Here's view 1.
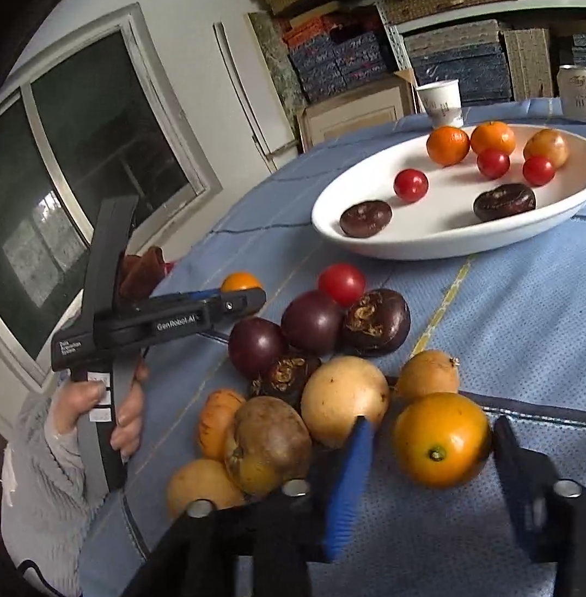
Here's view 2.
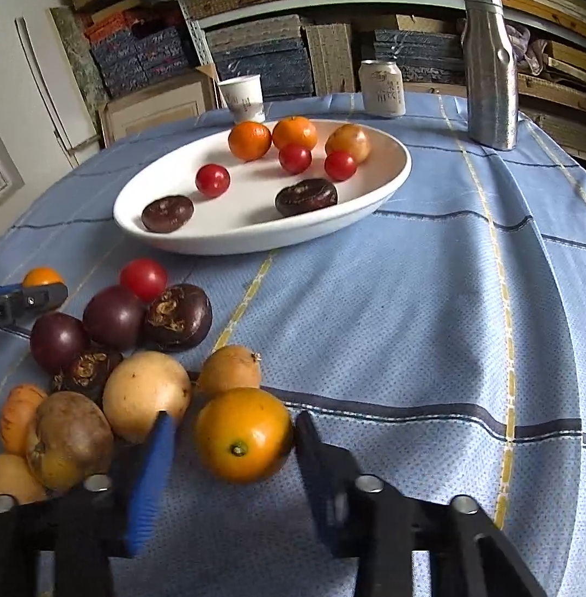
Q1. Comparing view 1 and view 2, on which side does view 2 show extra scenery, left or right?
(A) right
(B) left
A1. A

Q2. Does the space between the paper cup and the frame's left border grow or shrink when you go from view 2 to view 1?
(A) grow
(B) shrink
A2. A

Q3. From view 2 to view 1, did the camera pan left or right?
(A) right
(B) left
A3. B

